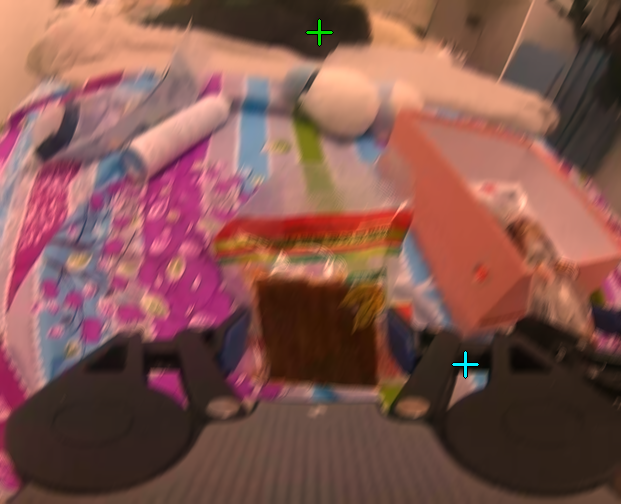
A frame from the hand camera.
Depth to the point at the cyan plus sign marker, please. ~88 mm
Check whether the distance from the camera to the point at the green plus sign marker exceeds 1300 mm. Nope
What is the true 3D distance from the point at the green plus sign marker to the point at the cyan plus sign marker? ~951 mm
